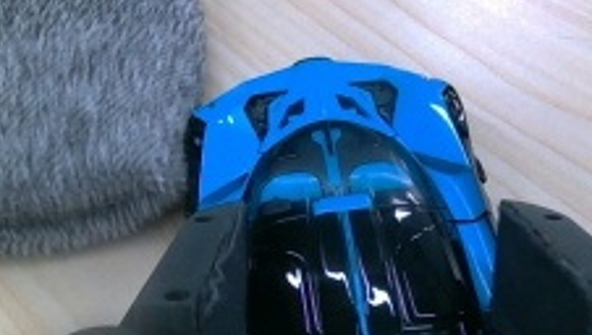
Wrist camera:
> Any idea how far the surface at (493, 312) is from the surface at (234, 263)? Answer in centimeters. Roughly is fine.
4 centimeters
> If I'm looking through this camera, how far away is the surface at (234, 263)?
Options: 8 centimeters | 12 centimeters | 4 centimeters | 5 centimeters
8 centimeters
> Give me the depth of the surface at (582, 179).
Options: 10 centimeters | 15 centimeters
15 centimeters
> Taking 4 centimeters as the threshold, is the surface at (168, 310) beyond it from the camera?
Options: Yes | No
Yes
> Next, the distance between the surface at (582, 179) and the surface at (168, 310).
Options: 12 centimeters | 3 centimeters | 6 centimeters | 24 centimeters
12 centimeters
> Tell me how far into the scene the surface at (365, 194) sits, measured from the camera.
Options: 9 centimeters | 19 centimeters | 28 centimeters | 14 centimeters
9 centimeters
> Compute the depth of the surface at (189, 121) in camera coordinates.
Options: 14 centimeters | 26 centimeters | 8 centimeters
14 centimeters
